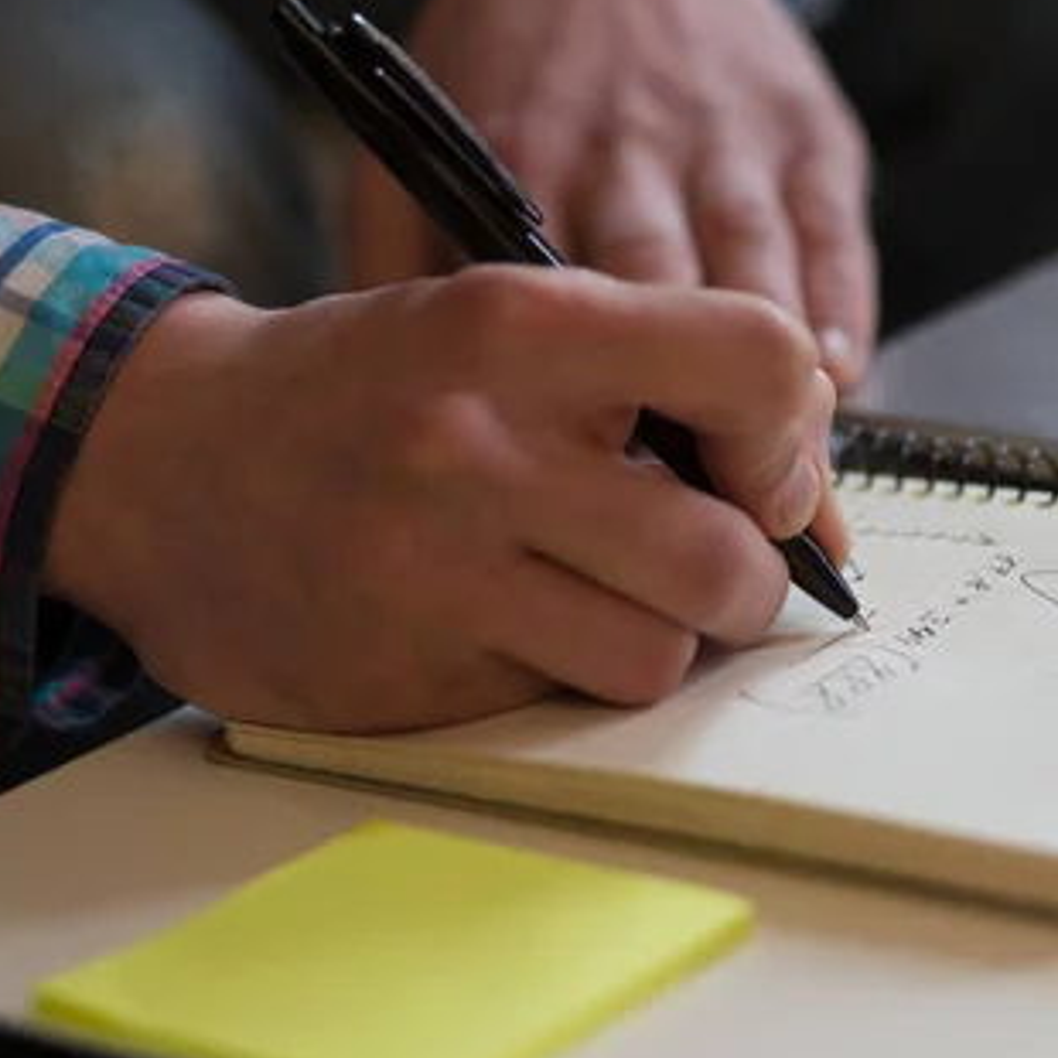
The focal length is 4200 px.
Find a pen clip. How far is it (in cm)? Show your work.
Pixel: (438, 117)
Opposite edges: (349, 18), (540, 223)
Span in pixels = sqrt((540 - 349)^2 + (223 - 18)^2) = 280 px
Actual span: about 4.6 cm
Depth = focal length * actual span / span in pixels = 4200 * 4.6 / 280 = 69.0 cm
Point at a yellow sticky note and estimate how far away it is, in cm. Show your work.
Pixel: (397, 967)
Opposite edges: (42, 1015), (745, 926)
Span in pixels = sqrt((745 - 42)^2 + (1015 - 926)^2) = 709 px
Actual span: about 10.1 cm
Depth = focal length * actual span / span in pixels = 4200 * 10.1 / 709 = 59.8 cm
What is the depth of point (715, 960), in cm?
60.6
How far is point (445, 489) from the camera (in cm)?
64.8
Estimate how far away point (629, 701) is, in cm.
65.8
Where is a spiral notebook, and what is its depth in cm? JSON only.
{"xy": [1022, 687], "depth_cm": 65.4}
